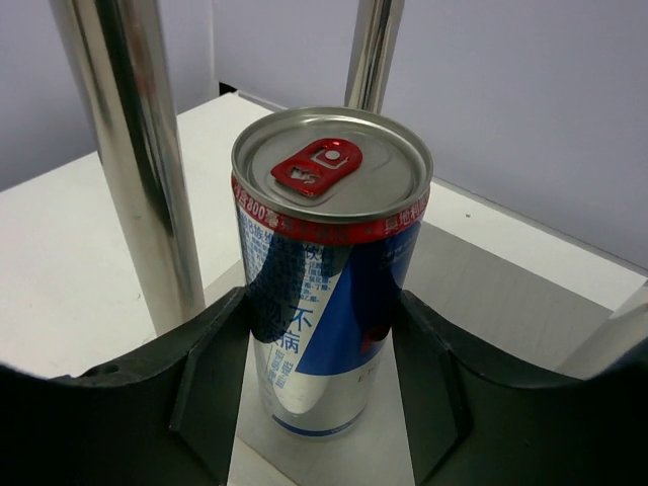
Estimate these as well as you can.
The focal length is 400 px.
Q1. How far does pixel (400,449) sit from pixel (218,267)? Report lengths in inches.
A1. I'd say 8.0 in.

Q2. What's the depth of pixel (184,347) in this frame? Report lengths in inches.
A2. Roughly 3.5 in.

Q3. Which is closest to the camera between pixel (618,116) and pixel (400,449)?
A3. Pixel (400,449), by the look of it.

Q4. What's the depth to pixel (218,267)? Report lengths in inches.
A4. It's about 12.8 in away.

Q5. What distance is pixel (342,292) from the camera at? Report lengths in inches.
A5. Somewhere near 4.0 in.

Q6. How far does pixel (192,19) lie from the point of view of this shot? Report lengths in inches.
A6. 20.3 in.

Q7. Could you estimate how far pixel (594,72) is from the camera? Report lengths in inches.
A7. The camera is 13.5 in from pixel (594,72).

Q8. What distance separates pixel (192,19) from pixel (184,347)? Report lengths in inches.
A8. Looks like 21.6 in.

